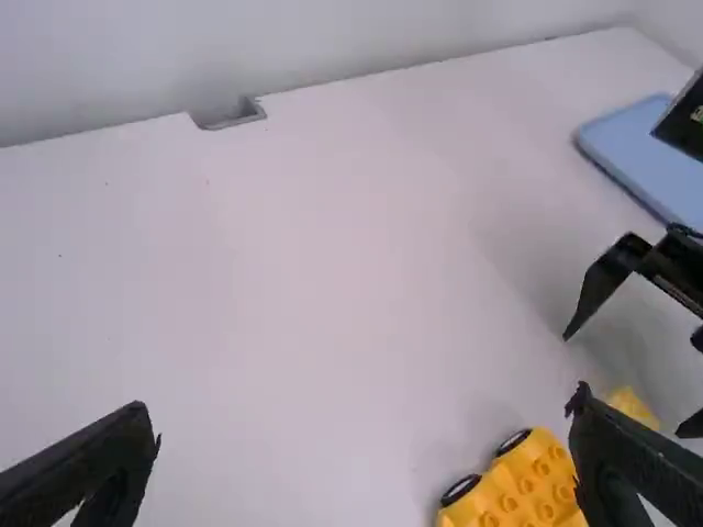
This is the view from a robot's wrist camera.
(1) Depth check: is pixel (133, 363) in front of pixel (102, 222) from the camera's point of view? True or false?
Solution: True.
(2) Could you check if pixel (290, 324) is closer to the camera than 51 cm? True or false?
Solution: True.
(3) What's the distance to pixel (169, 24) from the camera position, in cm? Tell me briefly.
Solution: 33.9 cm or so.
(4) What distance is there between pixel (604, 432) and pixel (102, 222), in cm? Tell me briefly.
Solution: That's roughly 32.1 cm.
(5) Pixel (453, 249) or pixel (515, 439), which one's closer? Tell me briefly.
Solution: Pretty sure it's pixel (515, 439).
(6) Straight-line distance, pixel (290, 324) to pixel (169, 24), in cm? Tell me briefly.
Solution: Just about 26.0 cm.
